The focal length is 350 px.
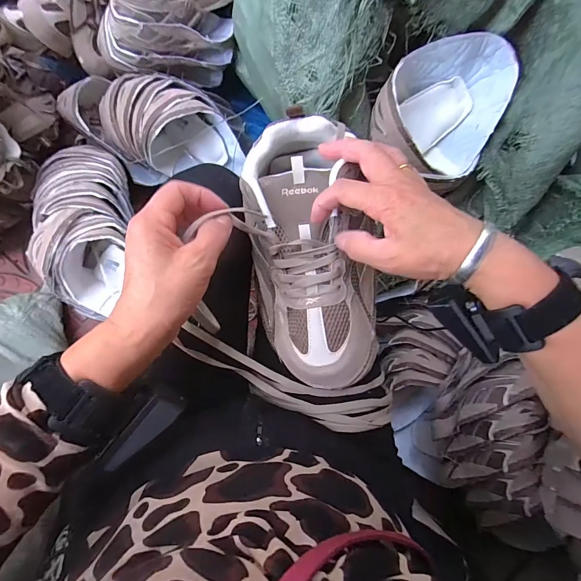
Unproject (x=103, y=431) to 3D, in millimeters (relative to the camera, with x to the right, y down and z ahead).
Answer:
(-133, 100, 248)

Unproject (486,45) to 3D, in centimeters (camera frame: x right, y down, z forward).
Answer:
(30.0, -37.4, 53.8)

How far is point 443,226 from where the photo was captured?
0.799 ft

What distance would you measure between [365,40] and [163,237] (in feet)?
1.383

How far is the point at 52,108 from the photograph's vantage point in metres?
0.719

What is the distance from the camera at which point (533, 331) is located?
0.759ft

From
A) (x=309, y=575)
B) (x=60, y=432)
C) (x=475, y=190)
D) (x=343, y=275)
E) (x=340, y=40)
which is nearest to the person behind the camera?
(x=309, y=575)

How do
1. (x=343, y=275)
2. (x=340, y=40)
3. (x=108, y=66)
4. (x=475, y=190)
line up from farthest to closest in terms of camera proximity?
(x=108, y=66) → (x=475, y=190) → (x=340, y=40) → (x=343, y=275)

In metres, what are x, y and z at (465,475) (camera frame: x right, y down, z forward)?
(0.312, 0.332, 0.629)

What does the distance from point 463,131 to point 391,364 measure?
0.444 meters

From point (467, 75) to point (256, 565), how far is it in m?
0.689

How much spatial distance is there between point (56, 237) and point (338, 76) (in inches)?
19.99

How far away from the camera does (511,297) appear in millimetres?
233

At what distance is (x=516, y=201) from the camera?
1.889ft

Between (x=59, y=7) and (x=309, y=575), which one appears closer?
(x=309, y=575)

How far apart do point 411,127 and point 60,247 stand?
61.0 centimetres

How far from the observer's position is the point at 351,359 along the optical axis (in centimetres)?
32.9

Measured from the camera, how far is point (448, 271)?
0.247 m

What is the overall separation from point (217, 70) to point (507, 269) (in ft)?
2.545

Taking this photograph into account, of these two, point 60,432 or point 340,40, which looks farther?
point 340,40

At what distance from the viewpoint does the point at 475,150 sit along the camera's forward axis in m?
0.564

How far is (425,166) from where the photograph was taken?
52.9cm
